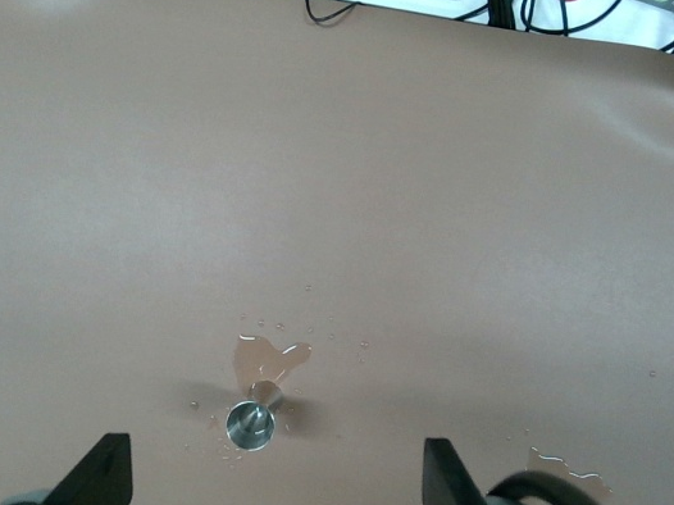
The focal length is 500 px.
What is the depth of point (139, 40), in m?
0.603
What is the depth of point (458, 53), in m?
0.594
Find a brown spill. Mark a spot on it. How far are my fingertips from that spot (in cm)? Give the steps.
Where the fingertips would meet: pixel (277, 463), depth ≈ 16.4 cm
Brown spill: pixel (554, 465), depth ≈ 58.9 cm
Forward = object depth - fingertip depth = 58.9 - 16.4 = 42.5 cm
Right of the fingertips ≈ 30.4 cm
Down from the fingertips ≈ 16.5 cm
Distance = √(forward² + right² + down²) = √(42.5² + 30.4² + 16.5²) = 54.8 cm
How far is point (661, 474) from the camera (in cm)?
58.7
